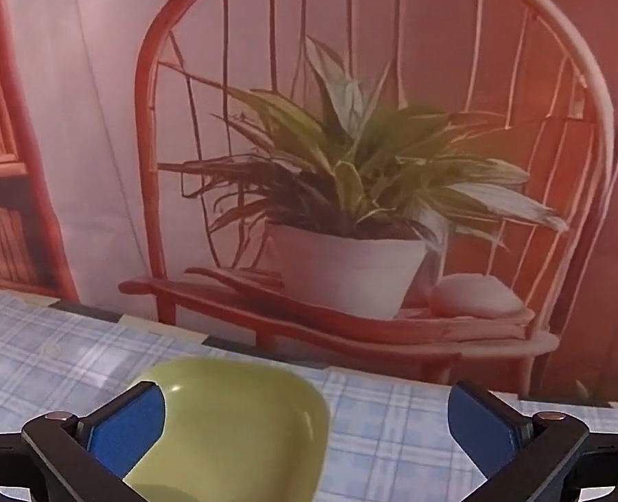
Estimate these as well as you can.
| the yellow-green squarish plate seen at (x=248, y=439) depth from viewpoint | 12.9 in |
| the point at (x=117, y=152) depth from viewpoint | 17.9 in |
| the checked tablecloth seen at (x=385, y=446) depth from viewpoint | 12.9 in |
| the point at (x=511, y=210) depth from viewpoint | 15.3 in |
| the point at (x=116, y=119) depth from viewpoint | 17.1 in |
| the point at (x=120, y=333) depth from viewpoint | 17.1 in |
